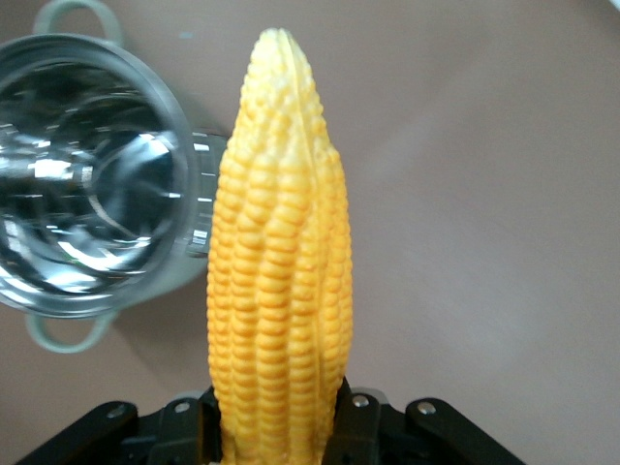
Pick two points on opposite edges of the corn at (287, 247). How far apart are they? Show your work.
Physical size ≈ 4.0 cm
Opposite edges: (210, 247), (350, 247)
Size in the image = 350 − 210 = 140 px
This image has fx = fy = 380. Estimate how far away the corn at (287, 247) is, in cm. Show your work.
Depth = focal length × physical size ÷ size in the image = 380 × 4.0 ÷ 140 = 10.9 cm
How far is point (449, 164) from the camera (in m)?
0.408
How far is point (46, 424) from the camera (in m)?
0.470
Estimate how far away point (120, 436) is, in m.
0.103
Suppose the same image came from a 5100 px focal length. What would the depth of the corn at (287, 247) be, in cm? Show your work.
Depth = focal length × physical size ÷ size in the image = 5100 × 4.0 ÷ 140 = 145.7 cm
